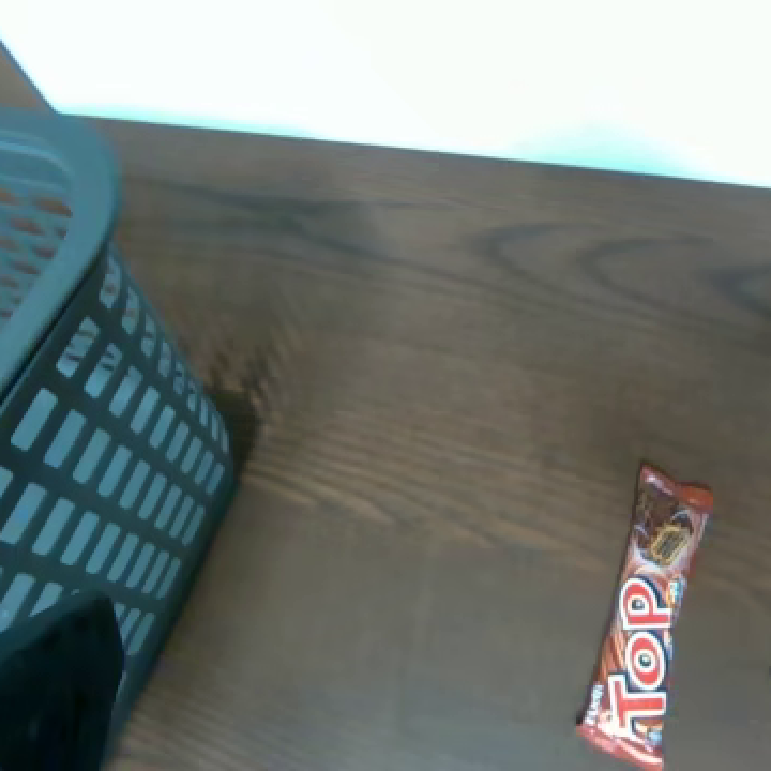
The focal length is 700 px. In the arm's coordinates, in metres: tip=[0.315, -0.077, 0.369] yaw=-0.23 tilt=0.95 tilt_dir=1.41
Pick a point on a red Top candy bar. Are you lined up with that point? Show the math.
Red Top candy bar: at (626, 703)
Where the gripper would land if it went straight down: (499, 729)
Offset right in the image ≈ 0.076 m
Offset up in the image ≈ 0.014 m
Image right, in the arm's axes = (cos(yaw), sin(yaw)) = (cos(-0.23), sin(-0.23)) = (0.974, -0.228)
Image up, in the arm's axes = (-sin(yaw), cos(yaw)) = (0.228, 0.974)
Move = offset right × image right + offset up × image up = 0.076 × (0.974, -0.228) + 0.014 × (0.228, 0.974) = (0.077, -0.004) m
Target = tip + move = (0.315, -0.077) + (0.077, -0.004) = (0.392, -0.081) m
Distance to move = √(0.077² + (-0.004)²) = 0.077 m
Lined up (within 0.02 m)? 0.077 ≥ 0.02, so no
